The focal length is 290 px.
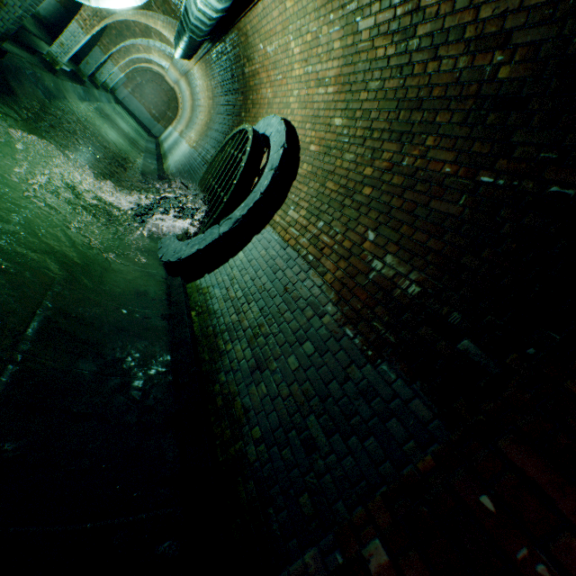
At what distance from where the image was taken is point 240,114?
25.8ft

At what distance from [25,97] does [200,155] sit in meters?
4.57

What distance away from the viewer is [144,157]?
14844 millimetres

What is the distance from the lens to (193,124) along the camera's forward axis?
15.8m

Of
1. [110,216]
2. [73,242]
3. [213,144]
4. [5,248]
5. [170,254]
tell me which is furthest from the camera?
[213,144]

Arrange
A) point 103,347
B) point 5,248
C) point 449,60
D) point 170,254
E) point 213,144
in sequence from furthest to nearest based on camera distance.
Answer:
point 213,144 → point 170,254 → point 5,248 → point 103,347 → point 449,60

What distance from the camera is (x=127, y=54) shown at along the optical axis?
57.8 feet

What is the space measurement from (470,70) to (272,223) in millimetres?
2613

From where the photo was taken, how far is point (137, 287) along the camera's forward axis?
432 cm

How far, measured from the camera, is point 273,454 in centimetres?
212

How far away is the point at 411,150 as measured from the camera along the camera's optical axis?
8.66ft

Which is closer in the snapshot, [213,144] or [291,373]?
[291,373]

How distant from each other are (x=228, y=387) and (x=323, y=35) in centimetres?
455

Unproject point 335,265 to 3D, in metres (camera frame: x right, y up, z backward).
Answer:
(0.46, 0.22, -2.82)

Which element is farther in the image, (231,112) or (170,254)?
(231,112)

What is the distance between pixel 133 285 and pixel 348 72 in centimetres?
409

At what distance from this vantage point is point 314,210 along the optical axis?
357 centimetres

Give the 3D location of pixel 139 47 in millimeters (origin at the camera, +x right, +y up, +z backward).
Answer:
(-8962, 14485, -17328)

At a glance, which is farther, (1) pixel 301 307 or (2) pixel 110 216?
(2) pixel 110 216

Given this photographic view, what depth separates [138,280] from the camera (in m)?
4.51

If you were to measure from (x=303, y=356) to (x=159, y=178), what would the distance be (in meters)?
12.3

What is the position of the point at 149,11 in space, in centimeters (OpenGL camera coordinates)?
(-461, 924, -962)

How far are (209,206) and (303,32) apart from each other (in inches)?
120
